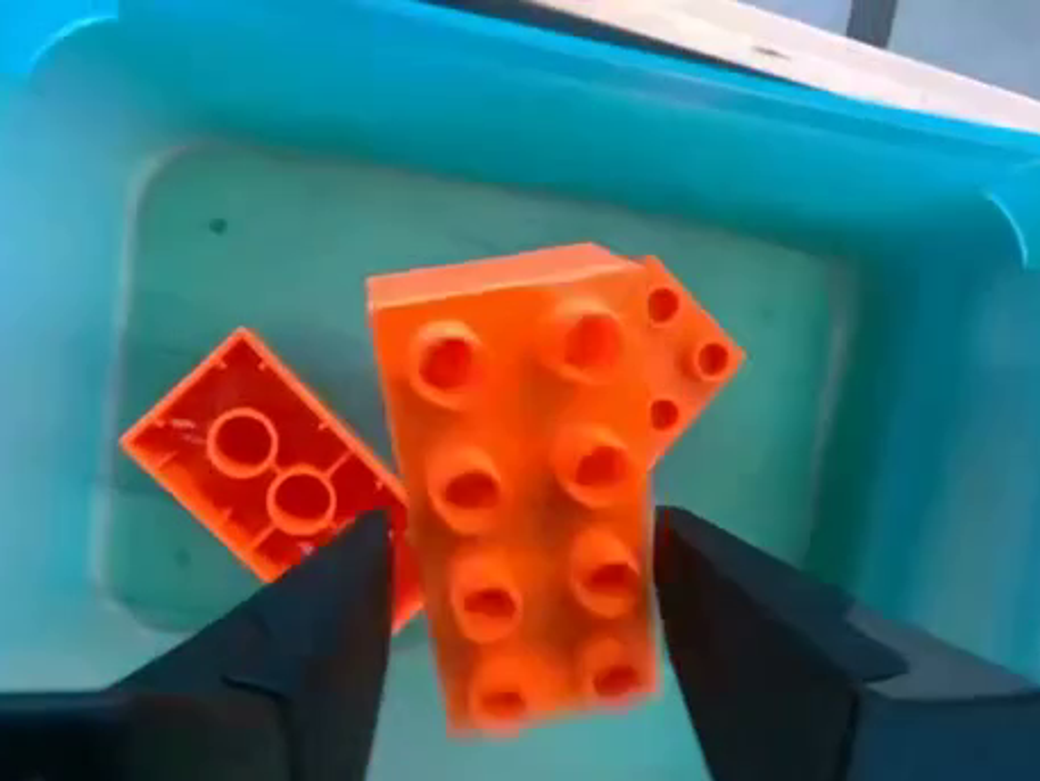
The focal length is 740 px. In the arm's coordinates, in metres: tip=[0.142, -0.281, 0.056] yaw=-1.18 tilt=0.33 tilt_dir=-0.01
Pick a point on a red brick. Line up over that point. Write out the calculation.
Red brick: pixel (522, 515)
Where the gripper would land: (532, 536)
Offset right in the picture ≈ -0.004 m
Offset up in the picture ≈ 0.006 m
Picture right, in the arm's axes = (cos(yaw), sin(yaw)) = (cos(-1.18), sin(-1.18)) = (0.381, -0.925)
Picture up, in the arm's axes = (-sin(yaw), cos(yaw)) = (0.925, 0.381)
Move = offset right · picture right + offset up · picture up = -0.004 · (0.381, -0.925) + 0.006 · (0.925, 0.381) = (0.004, 0.006) m
New position = tip + move = (0.142, -0.281) + (0.004, 0.006) = (0.146, -0.275) m
Length of the move = √(0.004² + 0.006²) = 0.007 m
Lined up before the move (within 0.02 m)? 0.007 < 0.02, so yes
